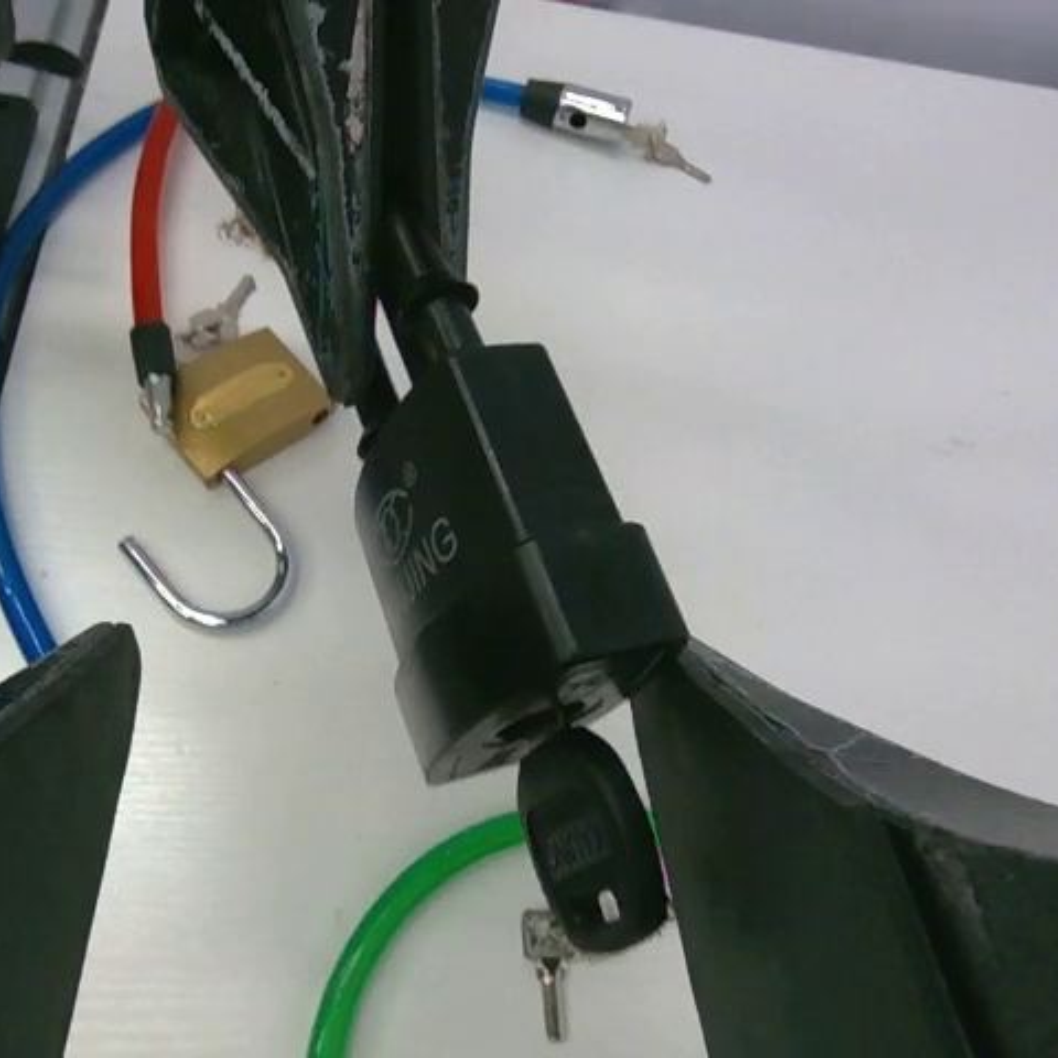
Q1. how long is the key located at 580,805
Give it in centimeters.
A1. 2.7 centimeters

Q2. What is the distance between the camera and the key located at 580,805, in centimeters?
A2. 12.5 centimeters

